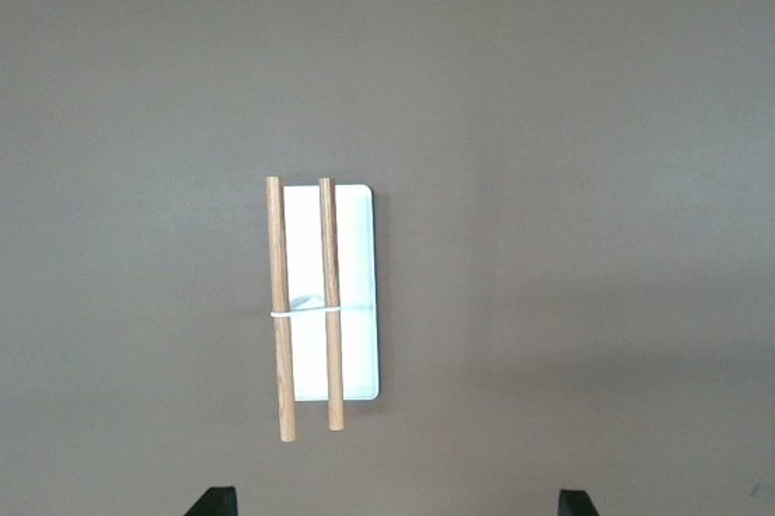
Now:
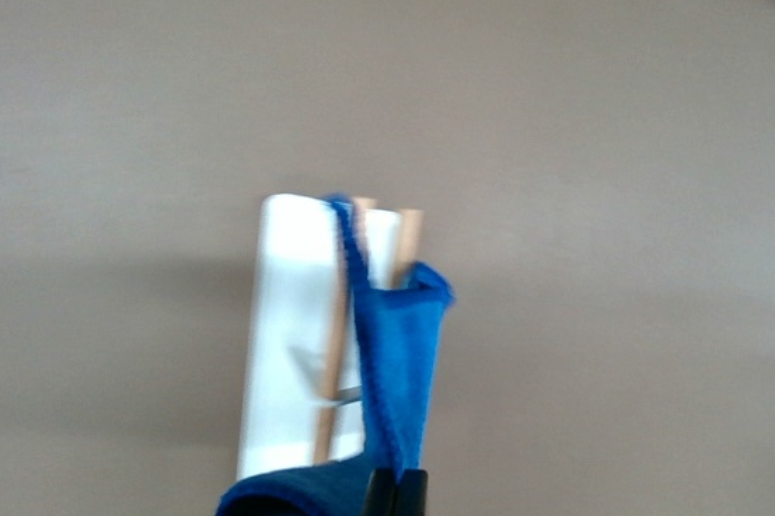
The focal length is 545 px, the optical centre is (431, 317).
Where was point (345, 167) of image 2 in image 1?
[323, 161]
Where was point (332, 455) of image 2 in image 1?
[338, 370]
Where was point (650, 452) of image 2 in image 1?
[668, 370]
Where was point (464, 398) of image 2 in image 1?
[452, 326]
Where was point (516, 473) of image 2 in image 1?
[515, 389]
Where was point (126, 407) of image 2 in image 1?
[210, 344]
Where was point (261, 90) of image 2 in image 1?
[258, 122]
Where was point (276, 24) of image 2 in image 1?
[261, 75]
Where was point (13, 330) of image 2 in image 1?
[145, 300]
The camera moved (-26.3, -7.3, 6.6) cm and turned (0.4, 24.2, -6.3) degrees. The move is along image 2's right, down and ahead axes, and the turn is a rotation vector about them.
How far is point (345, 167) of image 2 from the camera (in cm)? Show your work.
In image 1: (323, 161)
Lens distortion: small
With the camera's turn undone = (323, 161) rotated by (-0.4, -24.2, 6.3) degrees = (68, 108)
Shift in x = 68 - 345 = -277 px
Pixels from centre = 68 - 431 = -363 px
Depth = (focal length * move right - pixels from centre * move ahead) / shift = (545 * (-26.3) - (-363) * 6.6) / (-277) = (-14333.5 - (-2395.8)) / (-277) = -11937.7 / (-277) = 43.1 cm
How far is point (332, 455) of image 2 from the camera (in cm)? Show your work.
In image 1: (338, 370)
Lens distortion: small
With the camera's turn undone = (338, 370) rotated by (-0.4, -24.2, 6.3) degrees = (58, 357)
Shift in x = 58 - 332 = -274 px
Pixels from centre = 58 - 431 = -373 px
Depth = (focal length * move right - pixels from centre * move ahead) / shift = (545 * (-26.3) - (-373) * 6.6) / (-274) = (-14333.5 - (-2461.8)) / (-274) = -11871.7 / (-274) = 43.3 cm
